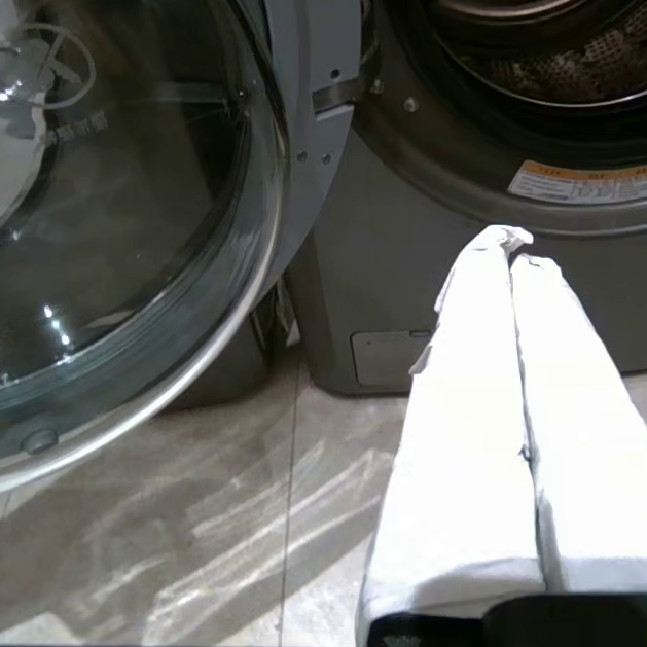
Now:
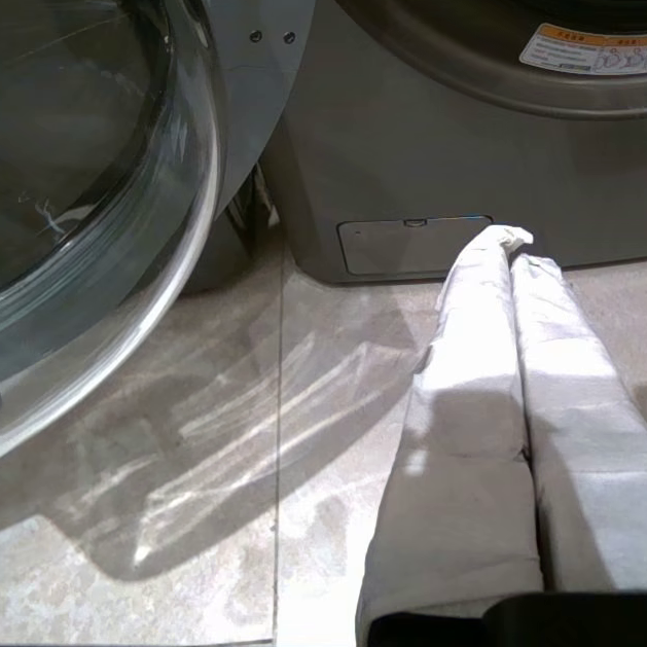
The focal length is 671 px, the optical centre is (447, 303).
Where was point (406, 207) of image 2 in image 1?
[413, 318]
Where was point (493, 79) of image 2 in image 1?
[486, 205]
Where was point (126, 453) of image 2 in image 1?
[139, 551]
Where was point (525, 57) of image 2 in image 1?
[512, 188]
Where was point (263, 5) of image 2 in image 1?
[309, 133]
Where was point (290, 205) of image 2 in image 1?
[310, 319]
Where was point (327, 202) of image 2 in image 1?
[343, 312]
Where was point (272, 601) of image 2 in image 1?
out of view
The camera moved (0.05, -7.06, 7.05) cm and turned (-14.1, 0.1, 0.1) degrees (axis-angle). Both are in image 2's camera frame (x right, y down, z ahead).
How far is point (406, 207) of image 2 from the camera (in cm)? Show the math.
In image 1: (413, 318)
Lens distortion: small
Without the rotation = (413, 318) rotated by (14.1, -0.1, -0.1) degrees = (411, 150)
Disparity in y = 150 - 207 = -57 px
Pixels from centre = 150 - 303 = -153 px
Depth = (focal length × move down - pixels from centre × move ahead) / disparity = (671 × (-7.06) - (-153) × 7.05) / (-57) = (-4737.26 - (-1078.65)) / (-57) = -3658.61 / (-57) = 64.2 cm
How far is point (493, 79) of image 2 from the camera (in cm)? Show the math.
In image 1: (486, 205)
Lens distortion: small
Without the rotation = (486, 205) rotated by (14.1, -0.1, -0.1) degrees = (487, 26)
Disparity in y = 26 - 79 = -53 px
Pixels from centre = 26 - 303 = -277 px
Depth = (focal length × move down - pixels from centre × move ahead) / disparity = (671 × (-7.06) - (-277) × 7.05) / (-53) = (-4737.26 - (-1952.85)) / (-53) = -2784.41 / (-53) = 52.5 cm
